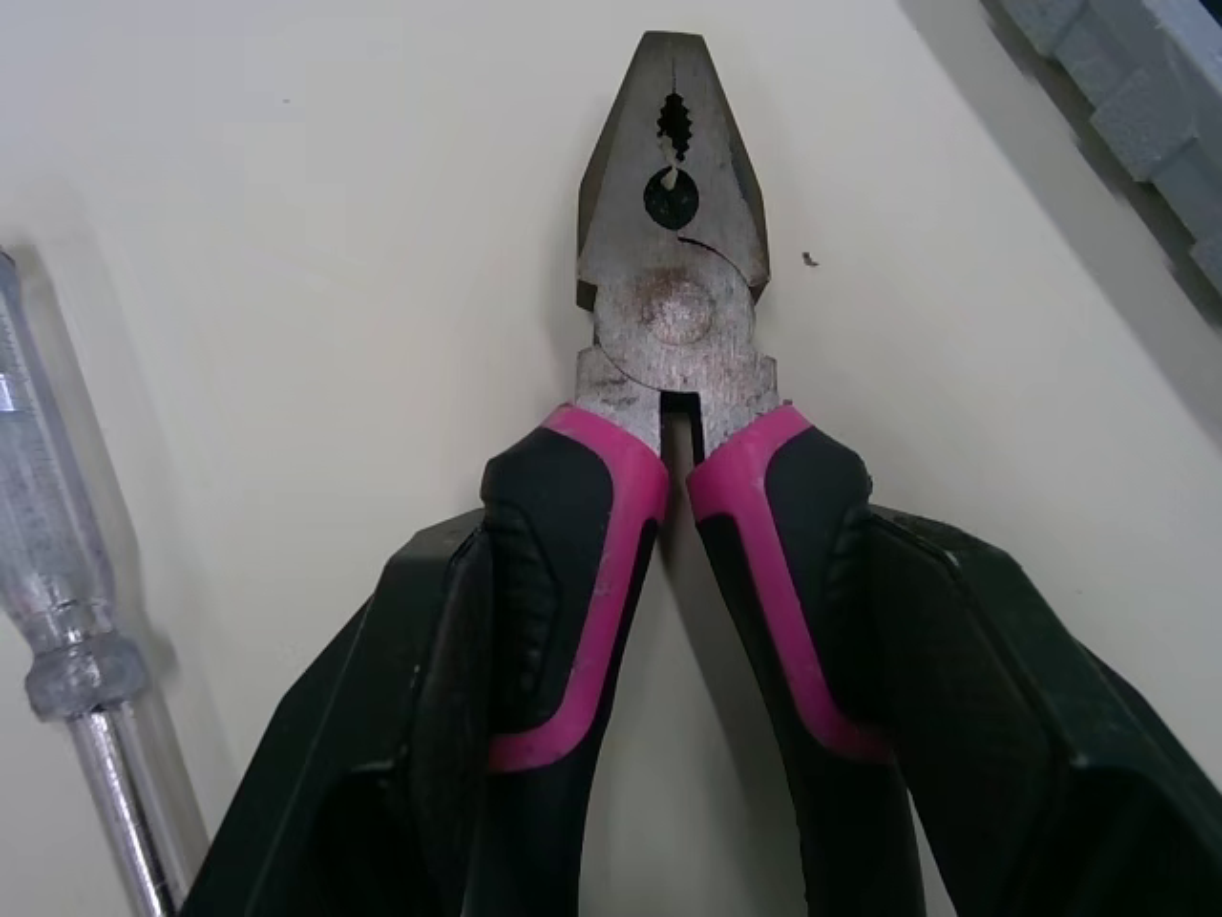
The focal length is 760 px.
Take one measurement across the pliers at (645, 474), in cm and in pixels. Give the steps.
Real size ≈ 4.6 cm
Edge pixels: (485, 475), (865, 473)
Size in the image = √((865 - 485)² + (475 - 473)²) = 380 px
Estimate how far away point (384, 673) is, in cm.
6.5
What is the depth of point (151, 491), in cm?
10.0
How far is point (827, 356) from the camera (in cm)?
10.9
